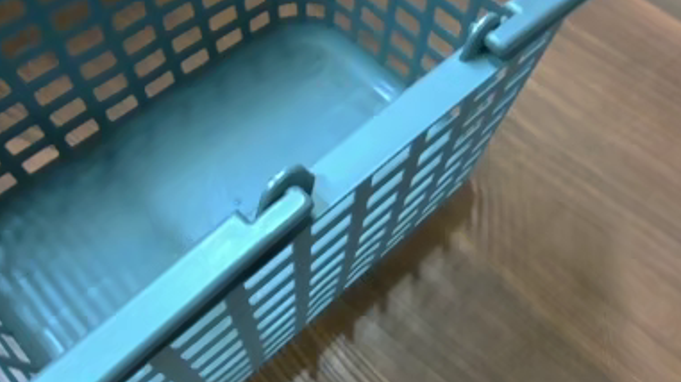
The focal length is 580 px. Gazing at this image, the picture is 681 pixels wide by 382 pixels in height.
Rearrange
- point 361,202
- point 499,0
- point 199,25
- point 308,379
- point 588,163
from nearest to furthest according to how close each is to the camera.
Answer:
point 361,202, point 499,0, point 308,379, point 199,25, point 588,163

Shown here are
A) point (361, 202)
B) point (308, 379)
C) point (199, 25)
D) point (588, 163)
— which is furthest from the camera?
point (588, 163)

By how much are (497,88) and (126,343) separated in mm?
228

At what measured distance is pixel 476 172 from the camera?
52.1cm

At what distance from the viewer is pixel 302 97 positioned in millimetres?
522

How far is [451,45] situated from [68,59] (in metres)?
0.28

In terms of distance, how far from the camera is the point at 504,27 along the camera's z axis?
0.21m

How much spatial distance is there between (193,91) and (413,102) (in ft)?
1.14

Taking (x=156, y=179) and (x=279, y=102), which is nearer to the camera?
(x=156, y=179)

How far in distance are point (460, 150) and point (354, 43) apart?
0.728ft

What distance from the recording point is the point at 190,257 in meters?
0.17

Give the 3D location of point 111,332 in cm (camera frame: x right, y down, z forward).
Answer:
(-6.1, 3.8, 15.6)

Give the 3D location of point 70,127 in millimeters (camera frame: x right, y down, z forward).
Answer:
(-206, -48, 460)

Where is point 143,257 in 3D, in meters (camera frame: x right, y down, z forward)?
(-0.148, 0.051, 0.443)

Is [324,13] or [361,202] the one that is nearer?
[361,202]

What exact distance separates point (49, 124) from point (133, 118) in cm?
6.6

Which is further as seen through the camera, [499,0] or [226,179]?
[226,179]

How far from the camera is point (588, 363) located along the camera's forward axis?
430 mm

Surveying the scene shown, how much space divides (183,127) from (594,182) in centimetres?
36.6

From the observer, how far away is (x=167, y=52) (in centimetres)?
48.3

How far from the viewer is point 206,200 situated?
0.47m

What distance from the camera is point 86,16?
16.35 inches

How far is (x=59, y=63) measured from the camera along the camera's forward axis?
16.65 inches
